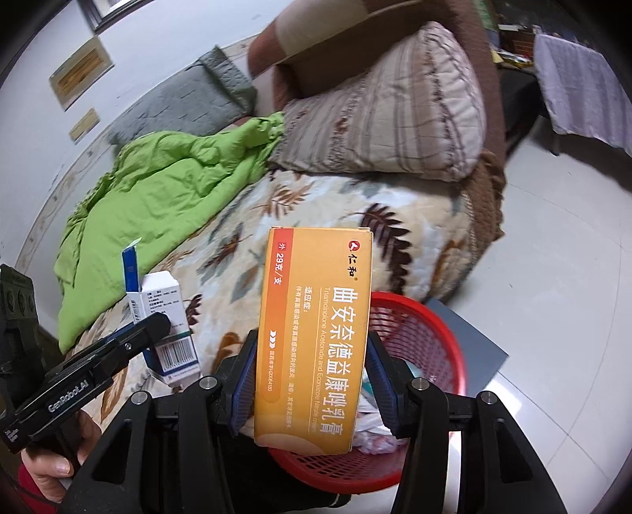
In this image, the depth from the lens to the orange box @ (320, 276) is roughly 99 mm.
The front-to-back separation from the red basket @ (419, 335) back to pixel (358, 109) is 169 mm.
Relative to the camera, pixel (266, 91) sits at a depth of 761 mm.
